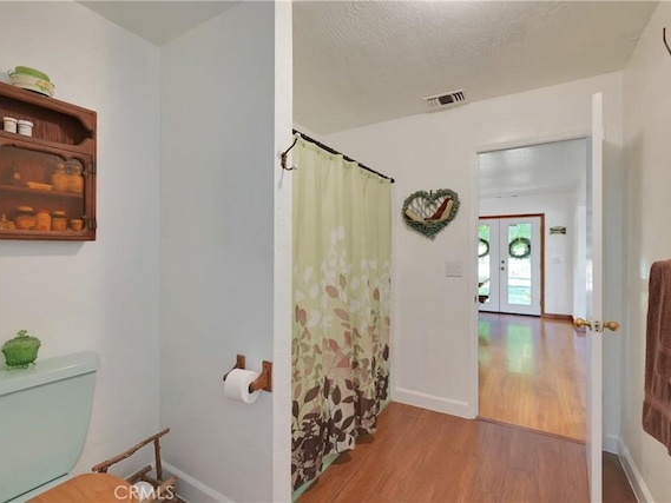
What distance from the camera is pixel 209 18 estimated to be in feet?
4.67

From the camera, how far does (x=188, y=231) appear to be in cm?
151

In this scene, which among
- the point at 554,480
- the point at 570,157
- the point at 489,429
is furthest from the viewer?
the point at 570,157

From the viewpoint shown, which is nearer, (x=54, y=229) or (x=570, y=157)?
(x=54, y=229)

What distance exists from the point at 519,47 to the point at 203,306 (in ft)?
7.24

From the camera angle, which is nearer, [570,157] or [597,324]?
[597,324]

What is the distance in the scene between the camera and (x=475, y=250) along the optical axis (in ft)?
7.77

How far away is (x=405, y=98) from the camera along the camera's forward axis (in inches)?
90.4

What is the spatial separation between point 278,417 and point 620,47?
8.60 feet

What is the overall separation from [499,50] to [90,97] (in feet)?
7.05

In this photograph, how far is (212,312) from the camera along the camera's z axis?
1.41 m

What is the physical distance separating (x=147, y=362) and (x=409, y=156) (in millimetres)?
2391

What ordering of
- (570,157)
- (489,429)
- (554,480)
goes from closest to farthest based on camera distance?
(554,480) → (489,429) → (570,157)

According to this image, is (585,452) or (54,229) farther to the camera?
(585,452)

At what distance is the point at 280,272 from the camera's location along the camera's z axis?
1.25m

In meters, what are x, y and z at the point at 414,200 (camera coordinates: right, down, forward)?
(0.67, -0.43, 2.59)

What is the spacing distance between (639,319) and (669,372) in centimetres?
85

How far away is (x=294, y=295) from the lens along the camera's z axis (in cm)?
159

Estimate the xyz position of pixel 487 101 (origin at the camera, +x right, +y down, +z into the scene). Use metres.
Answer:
(1.15, -1.14, 2.31)

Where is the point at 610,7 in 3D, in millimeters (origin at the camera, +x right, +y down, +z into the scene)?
(1287, -1145, 1437)

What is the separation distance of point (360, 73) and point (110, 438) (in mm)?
2468

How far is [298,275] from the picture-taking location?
1.62 m

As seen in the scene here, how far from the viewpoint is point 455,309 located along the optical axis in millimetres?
2417
